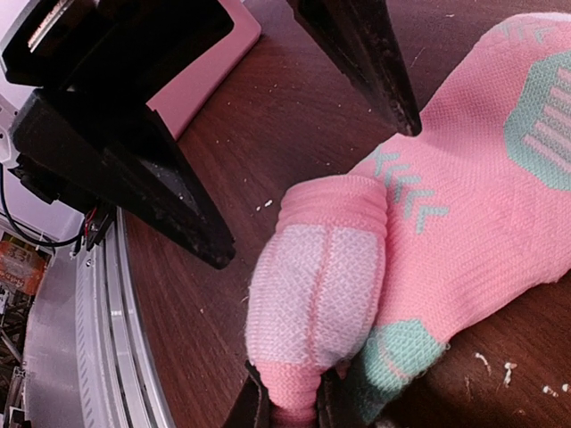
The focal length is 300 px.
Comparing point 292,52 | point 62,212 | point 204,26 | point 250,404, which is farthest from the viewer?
point 62,212

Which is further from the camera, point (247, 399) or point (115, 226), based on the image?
point (115, 226)

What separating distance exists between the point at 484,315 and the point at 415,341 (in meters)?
0.022

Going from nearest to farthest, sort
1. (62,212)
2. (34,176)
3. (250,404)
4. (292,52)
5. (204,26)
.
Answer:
(250,404), (204,26), (292,52), (34,176), (62,212)

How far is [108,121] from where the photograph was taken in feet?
0.280

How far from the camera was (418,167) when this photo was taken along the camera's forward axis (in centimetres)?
10.0

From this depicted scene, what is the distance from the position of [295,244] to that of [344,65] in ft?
0.195

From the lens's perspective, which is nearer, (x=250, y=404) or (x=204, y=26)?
(x=250, y=404)

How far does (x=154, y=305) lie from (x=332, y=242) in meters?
0.147

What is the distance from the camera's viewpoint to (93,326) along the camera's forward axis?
224mm

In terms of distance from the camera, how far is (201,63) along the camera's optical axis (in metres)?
0.277

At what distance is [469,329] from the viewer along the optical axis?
7.6 cm

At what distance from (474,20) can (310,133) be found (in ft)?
0.395

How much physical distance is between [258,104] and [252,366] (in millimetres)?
189

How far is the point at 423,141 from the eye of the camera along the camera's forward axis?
0.342 ft

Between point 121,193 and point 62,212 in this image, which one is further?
point 62,212

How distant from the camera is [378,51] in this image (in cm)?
6.6

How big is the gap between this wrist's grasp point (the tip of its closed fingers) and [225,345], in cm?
4.8

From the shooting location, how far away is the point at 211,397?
4.63 inches

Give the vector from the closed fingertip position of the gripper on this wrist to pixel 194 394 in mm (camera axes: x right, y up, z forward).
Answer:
(-48, -34, 32)

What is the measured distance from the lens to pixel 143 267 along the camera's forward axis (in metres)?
0.210

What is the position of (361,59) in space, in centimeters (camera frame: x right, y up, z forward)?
(2.0, 4.2, 7.4)

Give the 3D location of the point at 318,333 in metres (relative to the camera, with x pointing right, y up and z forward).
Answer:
(0.007, -0.030, 0.071)

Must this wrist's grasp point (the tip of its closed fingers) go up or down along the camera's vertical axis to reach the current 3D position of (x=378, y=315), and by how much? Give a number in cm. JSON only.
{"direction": "up", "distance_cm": 2.5}

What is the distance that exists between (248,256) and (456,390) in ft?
0.359

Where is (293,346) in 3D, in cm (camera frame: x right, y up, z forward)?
(0.1, -3.3, 6.9)

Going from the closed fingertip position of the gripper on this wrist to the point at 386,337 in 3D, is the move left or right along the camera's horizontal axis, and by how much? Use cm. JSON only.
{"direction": "right", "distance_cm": 2.5}
